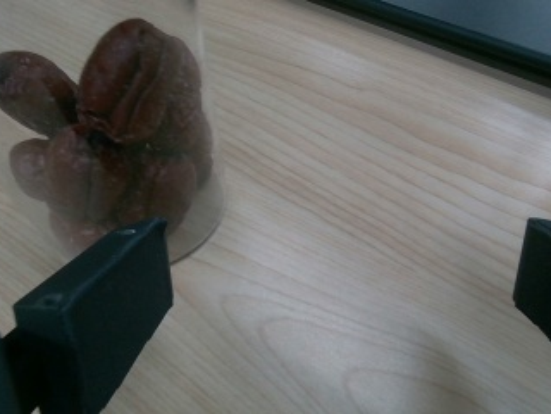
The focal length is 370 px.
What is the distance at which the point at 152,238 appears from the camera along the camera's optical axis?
82 millimetres

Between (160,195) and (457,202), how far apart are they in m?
0.113

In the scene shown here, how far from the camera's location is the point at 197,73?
101mm

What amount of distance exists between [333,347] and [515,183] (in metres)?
0.108

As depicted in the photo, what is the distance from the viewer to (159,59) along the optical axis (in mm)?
89

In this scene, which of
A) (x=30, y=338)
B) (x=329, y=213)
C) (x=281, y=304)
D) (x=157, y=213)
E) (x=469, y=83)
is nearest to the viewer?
(x=30, y=338)

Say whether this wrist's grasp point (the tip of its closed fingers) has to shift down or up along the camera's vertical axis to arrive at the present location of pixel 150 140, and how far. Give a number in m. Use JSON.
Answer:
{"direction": "up", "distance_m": 0.026}

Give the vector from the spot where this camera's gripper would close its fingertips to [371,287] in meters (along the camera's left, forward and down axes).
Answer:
(-0.013, 0.014, 0.019)

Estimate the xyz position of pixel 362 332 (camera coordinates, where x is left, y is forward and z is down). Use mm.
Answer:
(-28, 116, 39)

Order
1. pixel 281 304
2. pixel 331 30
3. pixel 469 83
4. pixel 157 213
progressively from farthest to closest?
pixel 331 30 > pixel 469 83 > pixel 281 304 > pixel 157 213

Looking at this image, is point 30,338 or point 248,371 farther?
point 248,371

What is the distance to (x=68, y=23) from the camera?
0.078 metres

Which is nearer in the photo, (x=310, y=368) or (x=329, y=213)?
(x=310, y=368)

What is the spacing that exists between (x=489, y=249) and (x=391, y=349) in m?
0.056

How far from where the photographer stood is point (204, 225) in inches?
5.20

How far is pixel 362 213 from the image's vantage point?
14.4 centimetres

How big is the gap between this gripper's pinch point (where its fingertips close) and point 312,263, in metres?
0.024

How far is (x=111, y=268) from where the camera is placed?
69 mm

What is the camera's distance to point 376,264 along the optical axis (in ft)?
0.426

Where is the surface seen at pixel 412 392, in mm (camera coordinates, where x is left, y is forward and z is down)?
(-40, 105, 54)

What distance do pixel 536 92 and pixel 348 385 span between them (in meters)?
0.187

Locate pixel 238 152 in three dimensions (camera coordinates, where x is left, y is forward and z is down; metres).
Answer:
(0.016, 0.164, -0.023)

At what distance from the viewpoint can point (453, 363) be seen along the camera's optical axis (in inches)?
4.30

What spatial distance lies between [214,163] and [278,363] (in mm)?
67

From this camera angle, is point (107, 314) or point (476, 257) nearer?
point (107, 314)

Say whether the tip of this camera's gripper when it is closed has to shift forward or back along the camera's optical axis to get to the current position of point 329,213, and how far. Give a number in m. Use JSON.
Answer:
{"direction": "forward", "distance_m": 0.033}

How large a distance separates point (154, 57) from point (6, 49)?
0.089 ft
